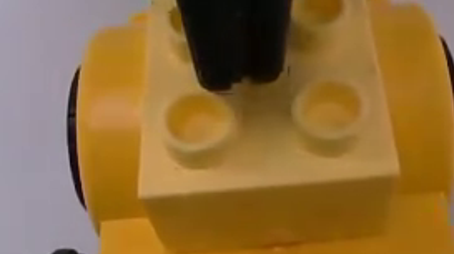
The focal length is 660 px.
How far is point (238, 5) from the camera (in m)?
0.073
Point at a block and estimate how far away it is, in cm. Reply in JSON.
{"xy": [290, 160], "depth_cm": 7.6}
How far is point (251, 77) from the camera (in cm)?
7.8
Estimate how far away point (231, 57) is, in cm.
7.4
